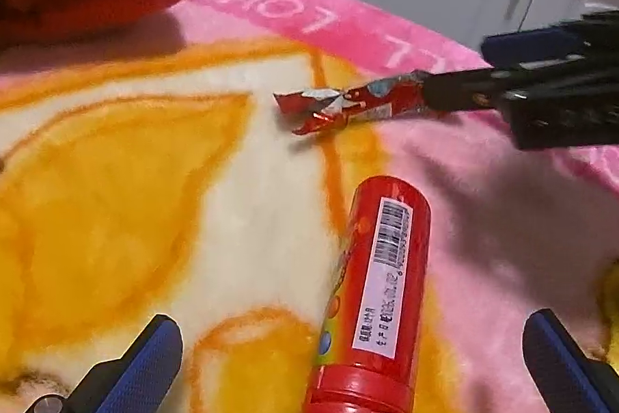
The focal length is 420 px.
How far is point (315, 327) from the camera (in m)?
0.138
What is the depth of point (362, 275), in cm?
12.2
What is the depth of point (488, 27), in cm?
72.3
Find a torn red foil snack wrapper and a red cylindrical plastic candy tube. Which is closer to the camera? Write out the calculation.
Torn red foil snack wrapper: pixel (354, 104), depth ≈ 20.8 cm
Red cylindrical plastic candy tube: pixel (374, 305), depth ≈ 11.5 cm
Compare the depths: 11.5 < 20.8
Closer to the camera: red cylindrical plastic candy tube
